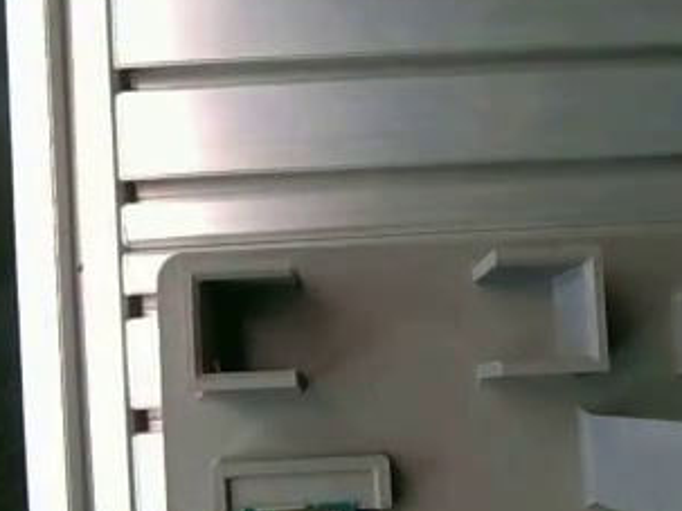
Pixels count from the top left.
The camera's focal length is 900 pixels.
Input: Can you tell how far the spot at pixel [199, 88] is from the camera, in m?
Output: 0.324 m.
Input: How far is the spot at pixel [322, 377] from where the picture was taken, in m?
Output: 0.303 m.
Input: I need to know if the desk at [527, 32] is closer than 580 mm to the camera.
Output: Yes.
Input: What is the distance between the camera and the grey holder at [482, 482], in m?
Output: 0.298 m.
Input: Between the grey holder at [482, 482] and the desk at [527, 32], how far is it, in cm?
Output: 16.0 cm.
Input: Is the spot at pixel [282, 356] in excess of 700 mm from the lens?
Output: No.
